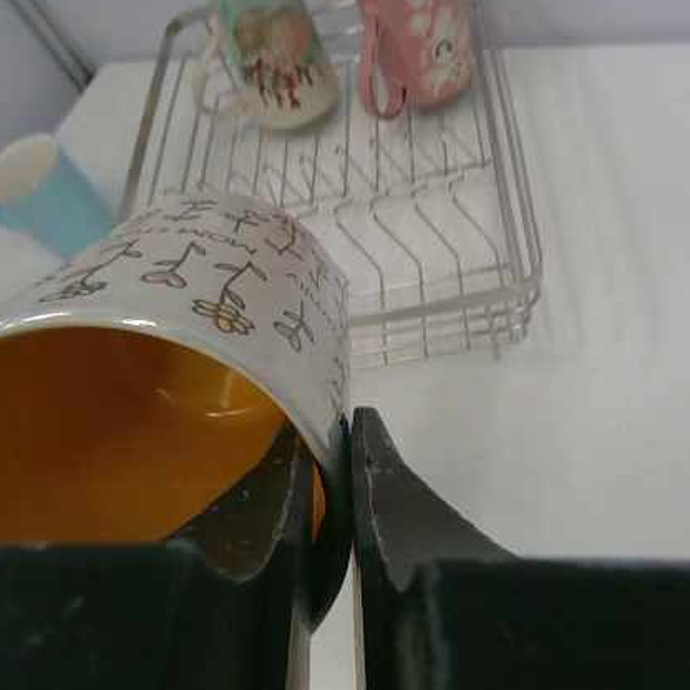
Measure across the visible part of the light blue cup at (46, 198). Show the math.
Actual size: about 8.5 cm
Endpoints: (11, 228), (80, 171)
Apparent size = sqrt((80 - 11)^2 + (228 - 171)^2) = 89 px
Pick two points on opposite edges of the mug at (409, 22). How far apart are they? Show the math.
Actual size: about 8.8 cm
Endpoints: (364, 26), (465, 19)
Apparent size = sqrt((465 - 364)^2 + (26 - 19)^2) = 101 px
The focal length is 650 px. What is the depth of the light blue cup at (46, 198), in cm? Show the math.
Distance from the camera = focal length * actual size / apparent size = 650 * 8.5 / 89 = 62.1 cm
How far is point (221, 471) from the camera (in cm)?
18.4
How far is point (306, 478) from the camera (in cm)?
10.3
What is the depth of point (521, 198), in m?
0.531
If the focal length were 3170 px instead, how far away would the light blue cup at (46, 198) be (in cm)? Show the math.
Distance from the camera = focal length * actual size / apparent size = 3170 * 8.5 / 89 = 302.8 cm
